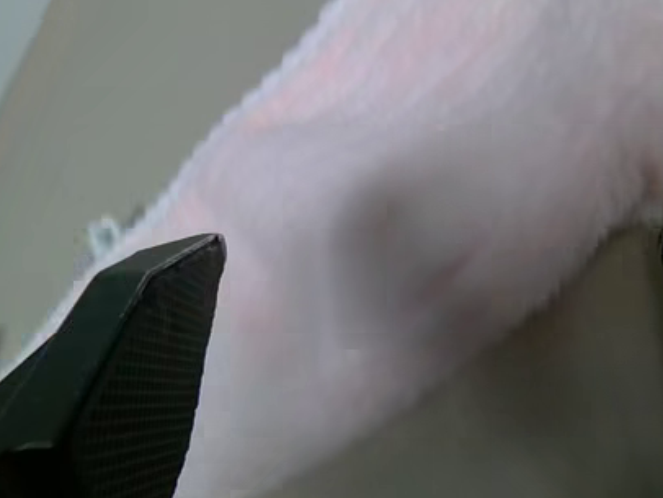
Range to the spot at pixel column 126, row 283, in meters? About 0.076 metres
Of the spot at pixel column 433, row 232 and the spot at pixel column 155, row 320, is the latter farther from the camera? Nope
Distance from the spot at pixel column 433, row 232 to the spot at pixel column 155, row 464, in meters? About 0.055 metres
Work out which of the spot at pixel column 155, row 464 and the spot at pixel column 384, row 168 is closer to the camera. The spot at pixel column 155, row 464
Not the pixel distance, the real one: how far is the spot at pixel column 155, row 320 from the spot at pixel column 384, row 168, in meters? About 0.055 metres
how about the spot at pixel column 662, row 2, is it farther than 0.03 metres from the camera Yep
I need the actual distance from the spot at pixel column 126, row 283 to the spot at pixel column 662, row 2, not the on-screen one. I need it in meters. About 0.078 metres
Depth to the spot at pixel column 472, row 391, please. I need it in meters. About 0.110 metres
